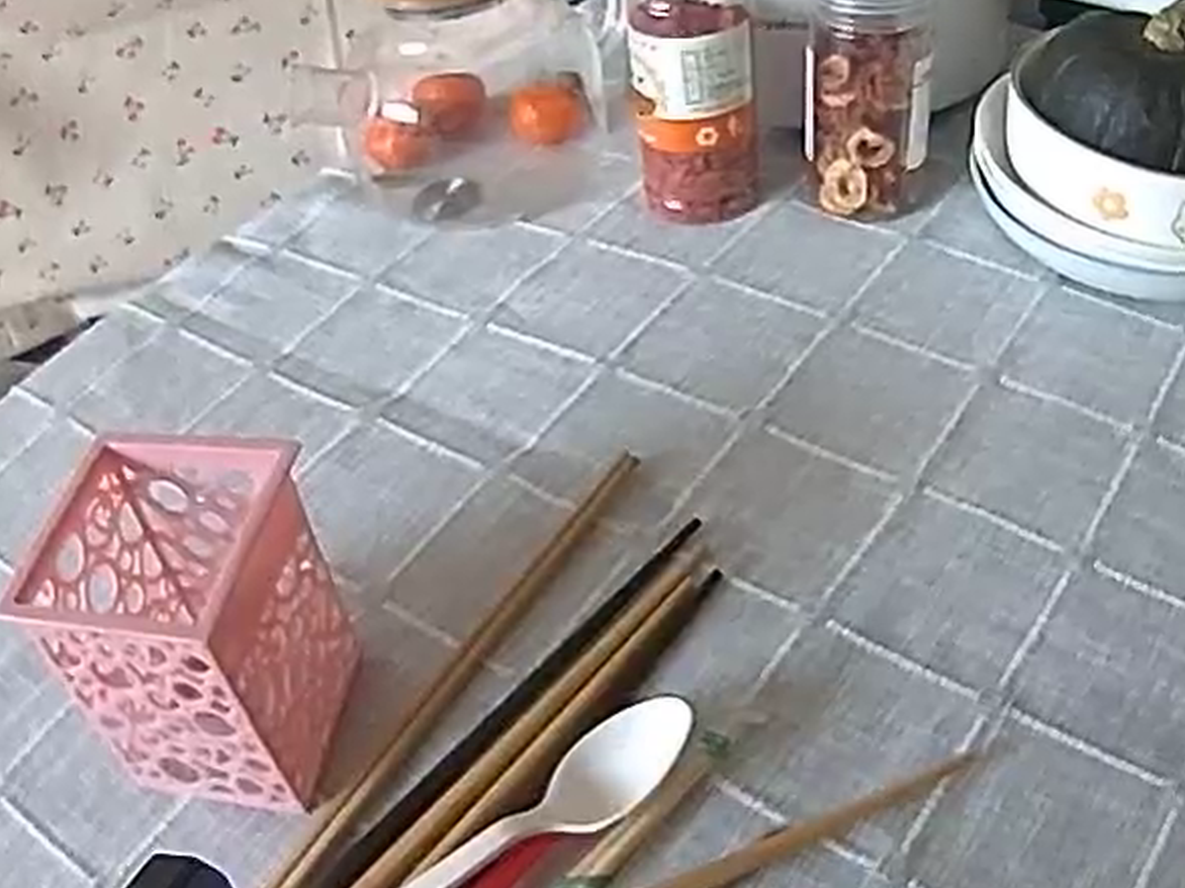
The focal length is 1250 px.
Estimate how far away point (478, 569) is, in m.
0.443
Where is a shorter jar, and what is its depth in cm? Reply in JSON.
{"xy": [876, 1], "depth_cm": 50.5}
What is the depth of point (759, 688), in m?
0.405
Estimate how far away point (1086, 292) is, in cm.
54.2
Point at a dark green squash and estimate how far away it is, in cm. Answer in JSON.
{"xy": [1145, 92], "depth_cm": 47.8}
